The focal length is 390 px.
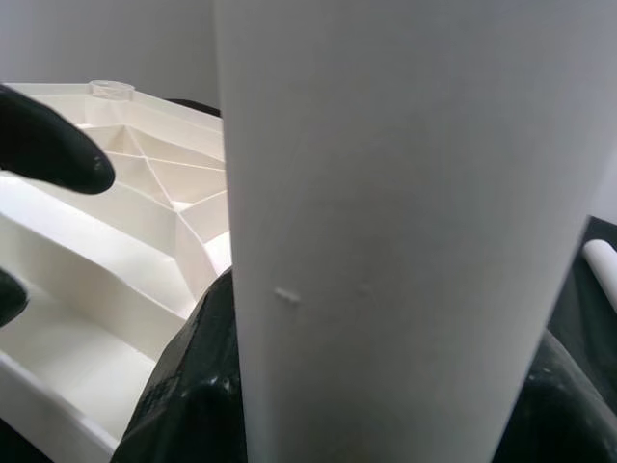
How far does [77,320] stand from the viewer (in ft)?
0.627

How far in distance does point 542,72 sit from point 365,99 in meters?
0.020

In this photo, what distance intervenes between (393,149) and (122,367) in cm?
17.6

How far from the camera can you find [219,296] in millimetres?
70

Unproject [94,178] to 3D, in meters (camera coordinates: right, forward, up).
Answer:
(-0.078, 0.140, 0.017)

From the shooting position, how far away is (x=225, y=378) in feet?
0.188

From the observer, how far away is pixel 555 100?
4.4cm

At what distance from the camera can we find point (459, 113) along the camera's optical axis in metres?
0.044

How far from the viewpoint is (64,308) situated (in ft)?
0.643

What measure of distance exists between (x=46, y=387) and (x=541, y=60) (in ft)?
0.479

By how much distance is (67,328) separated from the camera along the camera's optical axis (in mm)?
185

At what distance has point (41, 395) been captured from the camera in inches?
4.56

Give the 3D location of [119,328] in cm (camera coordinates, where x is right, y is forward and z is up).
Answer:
(-9.5, 19.2, -5.2)

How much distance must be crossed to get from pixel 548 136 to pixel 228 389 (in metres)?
0.054

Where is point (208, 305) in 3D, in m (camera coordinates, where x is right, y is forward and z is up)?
(-0.018, 0.068, -0.014)

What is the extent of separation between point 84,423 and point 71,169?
0.082m

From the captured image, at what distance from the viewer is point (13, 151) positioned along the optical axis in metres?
0.121
